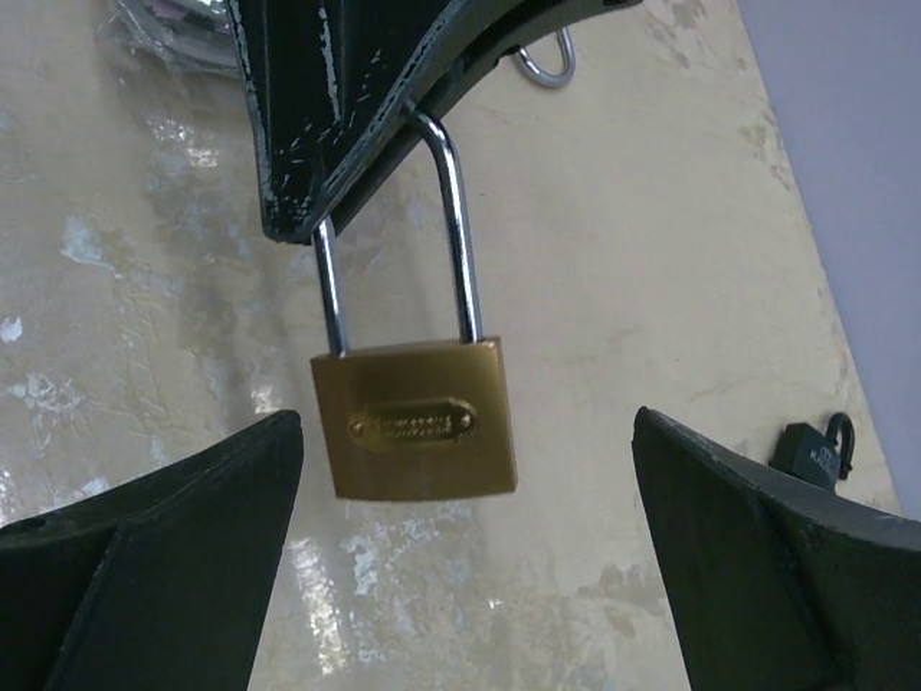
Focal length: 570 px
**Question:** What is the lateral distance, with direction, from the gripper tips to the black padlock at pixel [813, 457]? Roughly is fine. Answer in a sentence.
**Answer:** The side-to-side move that centers the gripper on the black padlock at pixel [813, 457] is 0.26 m to the right.

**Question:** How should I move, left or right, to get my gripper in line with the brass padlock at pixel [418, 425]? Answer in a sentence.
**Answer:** Compared with the jaws, the brass padlock at pixel [418, 425] is off to the left.

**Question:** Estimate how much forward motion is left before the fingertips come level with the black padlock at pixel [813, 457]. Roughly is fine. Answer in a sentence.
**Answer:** The forward offset of the black padlock at pixel [813, 457] from the gripper's fingertips along the gripper's pointing direction is 0.13 m.

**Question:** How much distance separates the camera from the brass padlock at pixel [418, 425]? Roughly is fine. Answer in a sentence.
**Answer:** The range from the camera to the brass padlock at pixel [418, 425] is 0.16 m.

